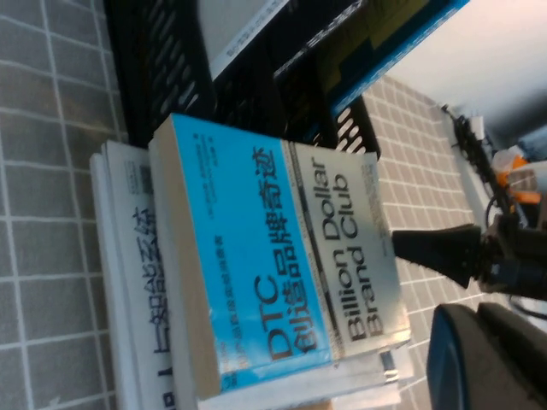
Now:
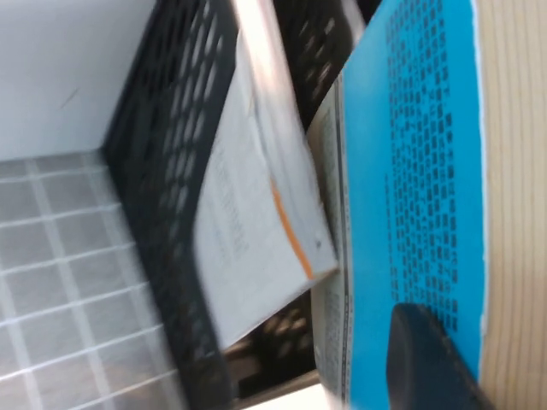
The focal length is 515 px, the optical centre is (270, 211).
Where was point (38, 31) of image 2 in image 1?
out of view
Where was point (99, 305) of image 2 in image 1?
[68, 46]
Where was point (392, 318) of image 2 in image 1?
on the gripper
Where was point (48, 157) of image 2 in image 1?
out of view
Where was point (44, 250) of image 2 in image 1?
out of view
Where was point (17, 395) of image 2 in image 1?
out of view
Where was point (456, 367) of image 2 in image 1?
on the gripper
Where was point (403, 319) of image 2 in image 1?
on the gripper
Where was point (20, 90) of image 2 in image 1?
out of view
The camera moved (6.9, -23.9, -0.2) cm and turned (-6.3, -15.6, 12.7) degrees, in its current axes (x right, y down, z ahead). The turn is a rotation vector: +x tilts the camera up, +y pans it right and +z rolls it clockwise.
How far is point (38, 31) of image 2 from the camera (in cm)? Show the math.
Same point in image 1: out of view, so can't triangulate
Estimated depth: about 34.7 cm
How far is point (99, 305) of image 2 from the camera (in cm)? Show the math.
Same point in image 1: (68, 46)
Lens distortion: small
With the camera's turn undone = (68, 46) rotated by (6.3, 15.6, -12.7) degrees = (177, 29)
Shift in y = 29 - 305 = -276 px
Pixels from centre = 29 - 211 = -182 px
Depth = (focal length * move down - pixels from centre * move ahead) / shift = (515 * (-23.9) - (-182) * (-0.2)) / (-276) = (-12308.5 - 36.4) / (-276) = -12344.9 / (-276) = 44.7 cm
